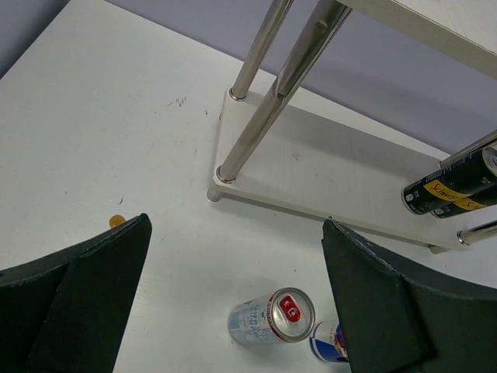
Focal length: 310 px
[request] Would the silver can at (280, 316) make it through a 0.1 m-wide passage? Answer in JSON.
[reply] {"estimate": true}
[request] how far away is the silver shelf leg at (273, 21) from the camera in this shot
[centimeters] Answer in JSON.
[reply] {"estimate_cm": 38.4}
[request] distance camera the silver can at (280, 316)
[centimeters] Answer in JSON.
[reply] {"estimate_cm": 29.8}
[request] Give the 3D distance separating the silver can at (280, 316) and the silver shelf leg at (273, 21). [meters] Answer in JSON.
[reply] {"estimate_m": 0.349}
